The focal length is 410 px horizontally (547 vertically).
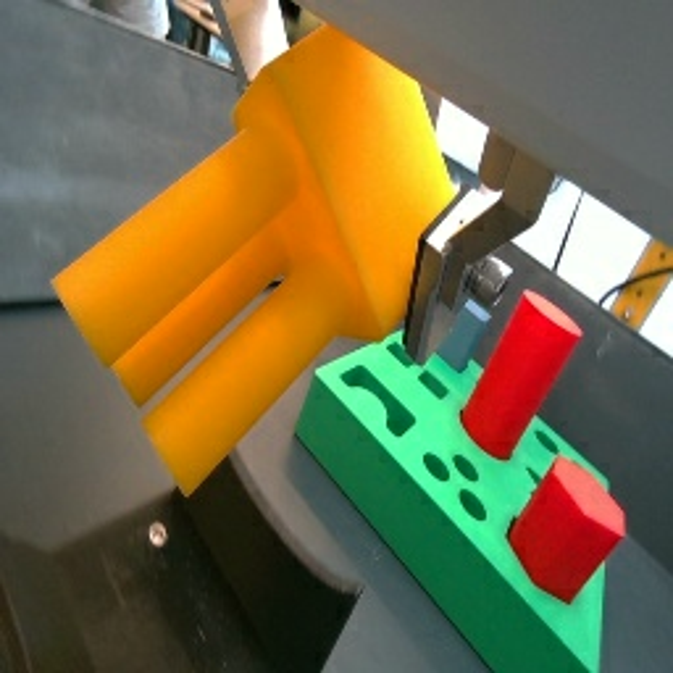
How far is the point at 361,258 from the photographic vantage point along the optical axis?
11.6 cm

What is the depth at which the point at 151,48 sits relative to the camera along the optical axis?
425 mm

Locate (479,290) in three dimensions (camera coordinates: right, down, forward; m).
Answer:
(0.039, -0.009, 0.106)

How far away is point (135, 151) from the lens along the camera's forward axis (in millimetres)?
395

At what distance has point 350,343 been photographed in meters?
0.50

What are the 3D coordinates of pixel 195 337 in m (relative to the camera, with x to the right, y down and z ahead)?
(-0.041, 0.000, 0.127)

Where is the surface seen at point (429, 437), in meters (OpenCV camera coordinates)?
(0.081, 0.061, 0.330)

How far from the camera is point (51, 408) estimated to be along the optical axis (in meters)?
0.26

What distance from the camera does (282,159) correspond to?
0.362ft

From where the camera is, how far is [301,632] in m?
0.20

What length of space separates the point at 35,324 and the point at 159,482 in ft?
0.47

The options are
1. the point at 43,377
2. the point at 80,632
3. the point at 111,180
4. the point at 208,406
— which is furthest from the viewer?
the point at 111,180

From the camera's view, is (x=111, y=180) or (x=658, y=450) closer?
(x=111, y=180)

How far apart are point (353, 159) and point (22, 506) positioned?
0.737 feet

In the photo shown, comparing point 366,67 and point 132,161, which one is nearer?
point 366,67

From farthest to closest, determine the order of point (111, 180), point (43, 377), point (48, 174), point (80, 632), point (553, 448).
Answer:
point (553, 448) → point (111, 180) → point (48, 174) → point (43, 377) → point (80, 632)

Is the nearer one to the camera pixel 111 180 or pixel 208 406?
pixel 208 406

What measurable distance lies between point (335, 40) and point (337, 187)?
0.099 ft

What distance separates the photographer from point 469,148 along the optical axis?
207.2 centimetres

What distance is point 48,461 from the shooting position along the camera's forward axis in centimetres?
23.9

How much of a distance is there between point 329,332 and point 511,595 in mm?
213

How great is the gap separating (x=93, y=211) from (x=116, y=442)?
17.3 centimetres

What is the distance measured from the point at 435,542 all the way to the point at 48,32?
44.3 cm
